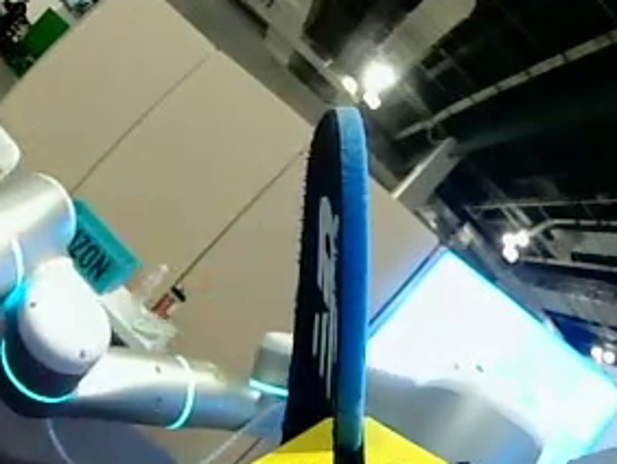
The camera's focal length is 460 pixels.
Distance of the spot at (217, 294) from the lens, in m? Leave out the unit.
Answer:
2.144
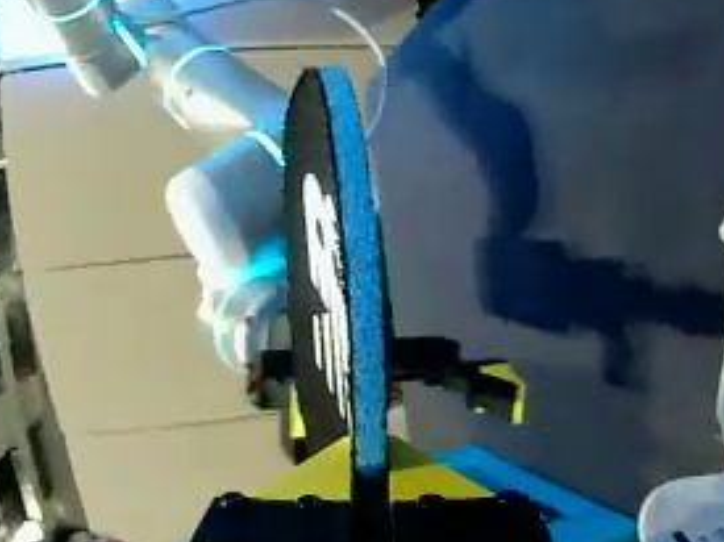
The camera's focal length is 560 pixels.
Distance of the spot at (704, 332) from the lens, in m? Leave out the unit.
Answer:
0.369
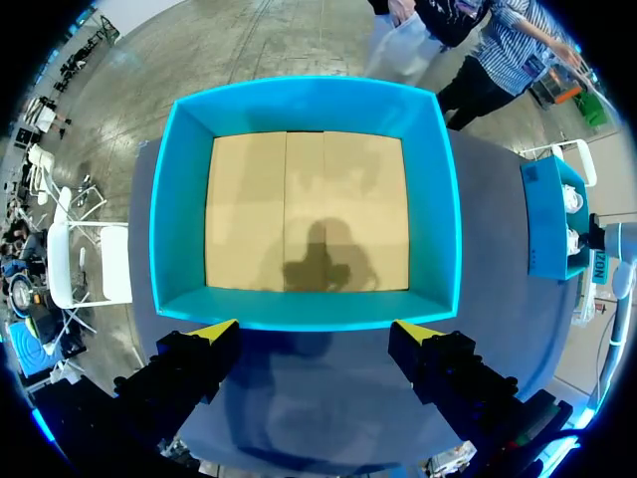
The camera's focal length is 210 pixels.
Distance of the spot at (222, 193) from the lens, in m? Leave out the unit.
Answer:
0.335
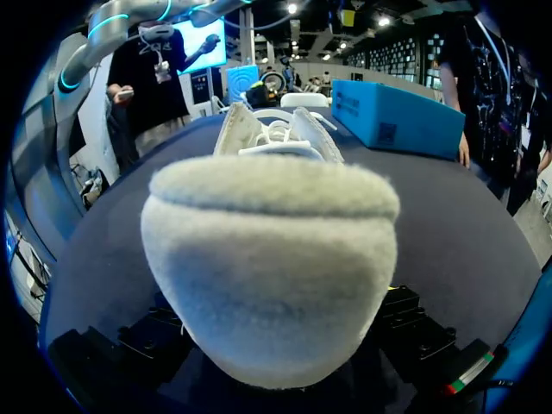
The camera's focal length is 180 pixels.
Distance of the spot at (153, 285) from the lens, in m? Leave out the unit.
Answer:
0.125
